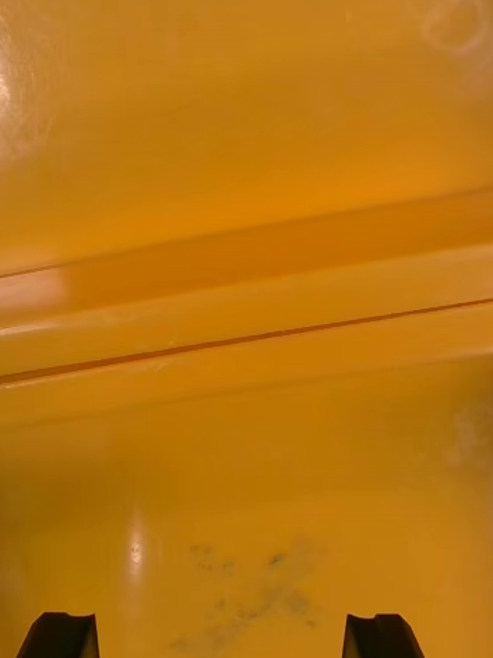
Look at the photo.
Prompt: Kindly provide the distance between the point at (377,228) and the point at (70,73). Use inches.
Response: 4.5 inches.

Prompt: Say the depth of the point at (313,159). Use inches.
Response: 7.8 inches.

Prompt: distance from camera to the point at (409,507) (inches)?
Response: 9.5 inches.

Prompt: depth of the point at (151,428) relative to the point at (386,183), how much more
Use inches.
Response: 1.2 inches.

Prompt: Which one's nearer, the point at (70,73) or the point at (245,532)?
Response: The point at (70,73).

